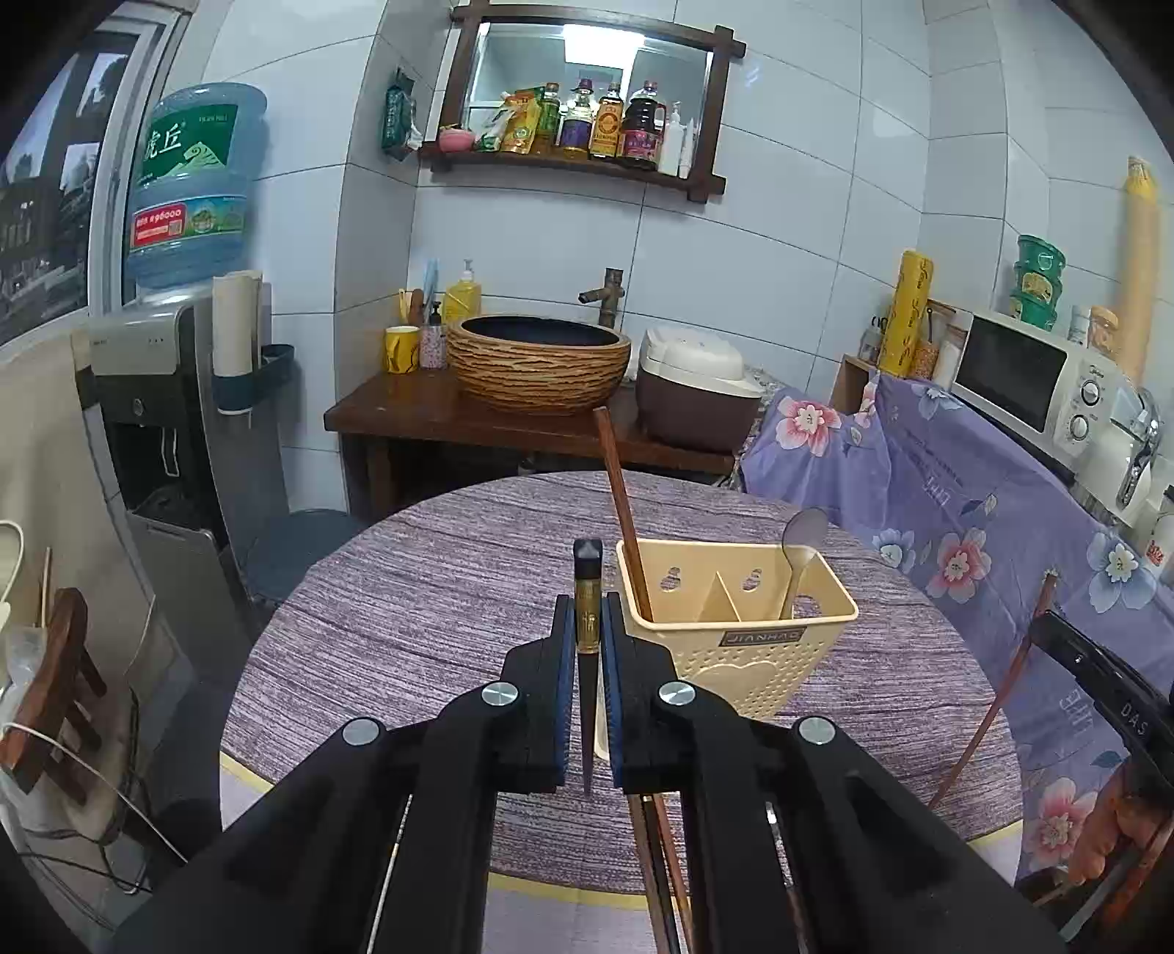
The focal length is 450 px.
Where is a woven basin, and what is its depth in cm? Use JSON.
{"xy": [539, 360], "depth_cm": 74.5}
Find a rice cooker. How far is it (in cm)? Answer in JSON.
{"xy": [698, 388], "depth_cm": 71.6}
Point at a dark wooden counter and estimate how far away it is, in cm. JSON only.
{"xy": [412, 410], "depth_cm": 78.4}
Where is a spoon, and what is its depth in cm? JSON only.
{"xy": [801, 543], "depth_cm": 26.8}
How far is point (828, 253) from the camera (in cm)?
102.0
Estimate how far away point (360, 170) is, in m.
0.618
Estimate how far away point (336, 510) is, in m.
0.897
